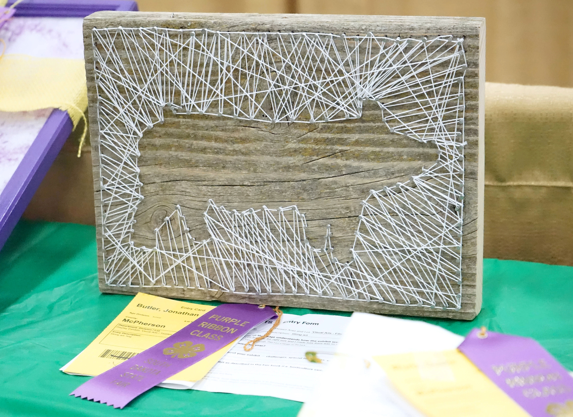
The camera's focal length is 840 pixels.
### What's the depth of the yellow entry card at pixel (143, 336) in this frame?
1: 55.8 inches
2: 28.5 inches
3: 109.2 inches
2

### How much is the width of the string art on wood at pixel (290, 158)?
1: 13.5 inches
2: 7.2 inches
1

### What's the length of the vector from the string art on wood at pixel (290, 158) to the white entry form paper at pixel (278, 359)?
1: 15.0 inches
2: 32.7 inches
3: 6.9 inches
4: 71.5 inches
3

